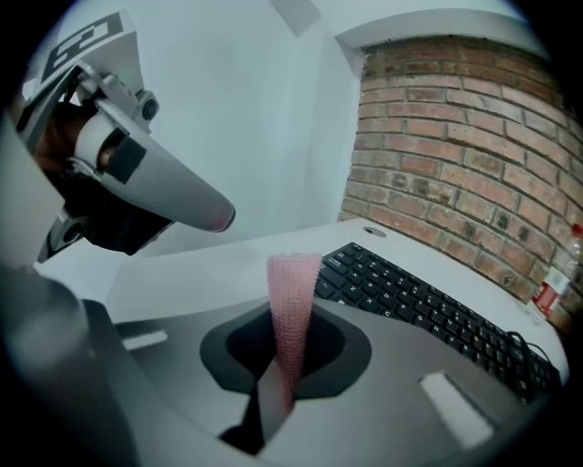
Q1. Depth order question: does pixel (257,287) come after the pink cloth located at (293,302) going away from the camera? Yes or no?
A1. yes

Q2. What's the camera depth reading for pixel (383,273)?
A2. It's about 139 mm away.

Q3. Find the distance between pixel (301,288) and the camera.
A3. 72 mm from the camera.

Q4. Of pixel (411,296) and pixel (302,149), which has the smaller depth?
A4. pixel (411,296)

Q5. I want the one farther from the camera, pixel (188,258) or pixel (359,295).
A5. Pixel (188,258), it's more distant.

